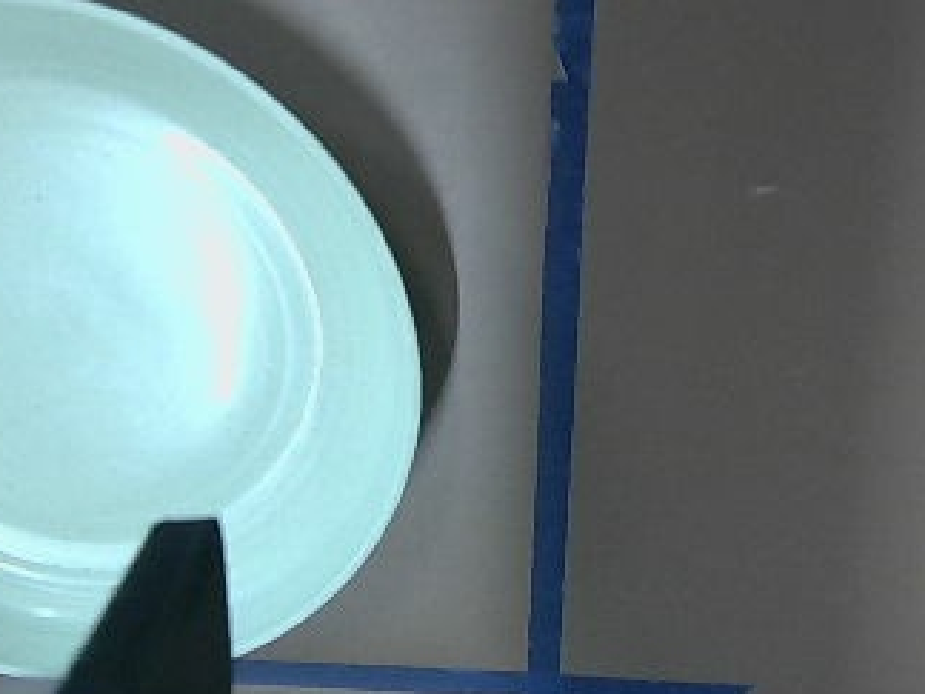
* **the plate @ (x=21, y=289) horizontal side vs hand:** left
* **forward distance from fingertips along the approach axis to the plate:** 19.2cm
